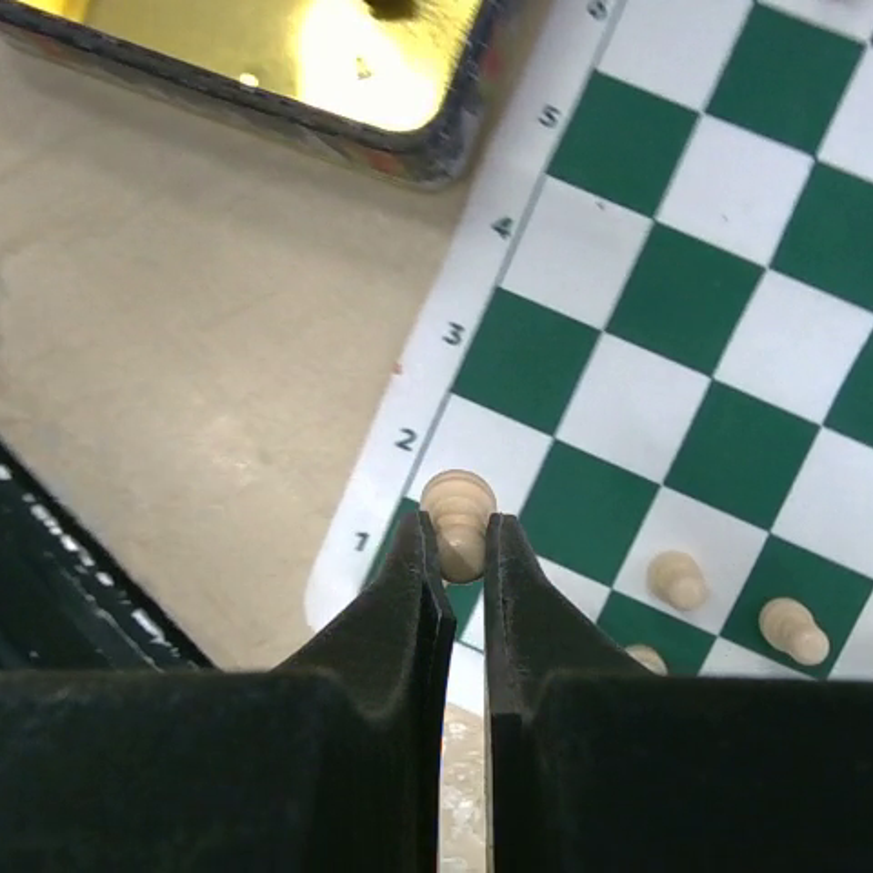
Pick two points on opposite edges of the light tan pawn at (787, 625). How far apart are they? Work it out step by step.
Actual size ≈ 2.3 cm
Edge pixels: (766, 604), (821, 660)
Size in the image = sqrt((821 - 766)^2 + (660 - 604)^2) = 78 px
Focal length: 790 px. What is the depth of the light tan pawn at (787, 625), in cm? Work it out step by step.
Distance = focal length * actual size / size in the image = 790 * 2.3 / 78 = 23.3 cm
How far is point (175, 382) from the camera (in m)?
0.26
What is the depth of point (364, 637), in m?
0.09
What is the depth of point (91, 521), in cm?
27.1
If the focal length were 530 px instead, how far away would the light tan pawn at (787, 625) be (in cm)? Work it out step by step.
Distance = focal length * actual size / size in the image = 530 * 2.3 / 78 = 15.6 cm
